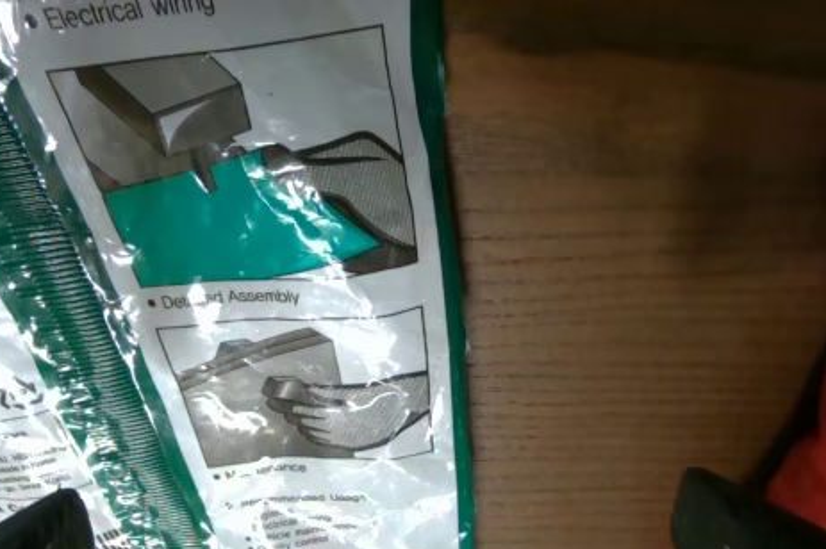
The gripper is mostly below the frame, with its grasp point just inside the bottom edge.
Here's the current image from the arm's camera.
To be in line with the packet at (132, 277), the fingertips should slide 4.1 cm to the left.
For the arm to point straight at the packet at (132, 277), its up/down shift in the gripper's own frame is 3.5 cm up.
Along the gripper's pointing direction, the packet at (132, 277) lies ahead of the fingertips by 2.4 cm.
